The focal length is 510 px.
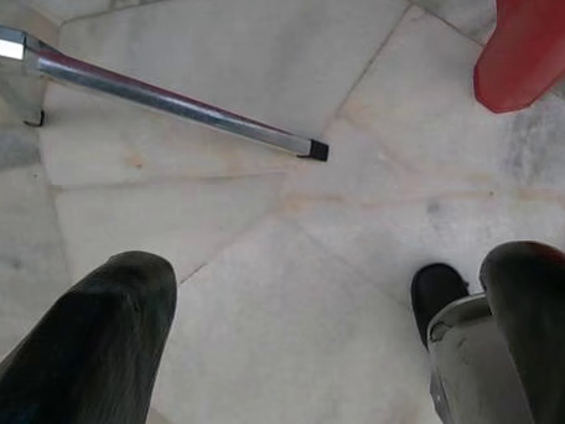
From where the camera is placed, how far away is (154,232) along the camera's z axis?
0.69m

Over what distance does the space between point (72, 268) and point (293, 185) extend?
33.0 centimetres

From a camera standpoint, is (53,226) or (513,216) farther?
(53,226)

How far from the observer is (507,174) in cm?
60.7

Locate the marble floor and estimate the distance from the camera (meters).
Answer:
[275, 259], 0.653 meters

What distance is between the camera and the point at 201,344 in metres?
0.67

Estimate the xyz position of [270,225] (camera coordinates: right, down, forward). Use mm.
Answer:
(-15, 18, 656)

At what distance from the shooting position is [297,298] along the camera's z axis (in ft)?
2.12

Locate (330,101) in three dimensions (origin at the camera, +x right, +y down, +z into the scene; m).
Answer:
(0.061, -0.141, 0.649)

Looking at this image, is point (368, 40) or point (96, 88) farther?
point (368, 40)

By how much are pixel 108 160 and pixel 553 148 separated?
22.59 inches

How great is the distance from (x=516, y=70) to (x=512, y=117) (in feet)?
0.35

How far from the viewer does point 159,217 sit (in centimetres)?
68.4

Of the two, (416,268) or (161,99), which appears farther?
(416,268)

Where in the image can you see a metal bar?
(139, 86)

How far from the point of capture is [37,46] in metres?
0.39

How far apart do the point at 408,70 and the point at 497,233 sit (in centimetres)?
23.1

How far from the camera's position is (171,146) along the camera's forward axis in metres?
0.68

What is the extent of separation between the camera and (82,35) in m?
0.72
